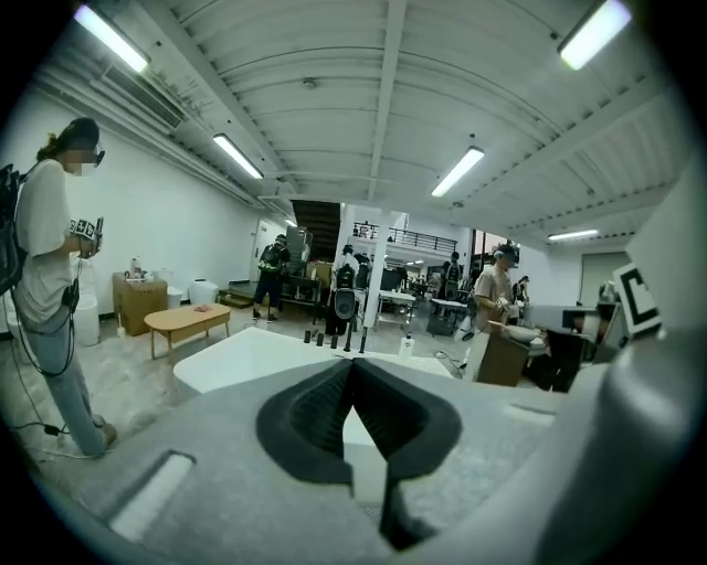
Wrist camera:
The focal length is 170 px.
Determine whether the spot at pixel <221, 295> is positioned farther from the camera than the spot at pixel <245, 164>. Yep
Not the pixel distance, the real one: how far is the spot at pixel <217, 238> from the spot at pixel <221, 295>? Tell me briefly. Roughly 1.27m in a straight line.
what is distance between the spot at pixel <422, 129> and the spot at pixel <245, 164>
Tell me briefly. Looks like 2.43m.
In this picture, how far from the camera is the spot at pixel <328, 240>? Answer in a sentence. It's 4.68m away.
Let me know the depth of the spot at pixel <422, 129>. Tell me briefly. Roughly 1.43m from the viewpoint.
Depth-wise, which is further back, the spot at pixel <217, 238> or the spot at pixel <492, 183>? Answer in a sentence. The spot at pixel <217, 238> is further away.
What distance is the spot at pixel <421, 361> from the camera at? Answer in a sentence. That's 1.07m.
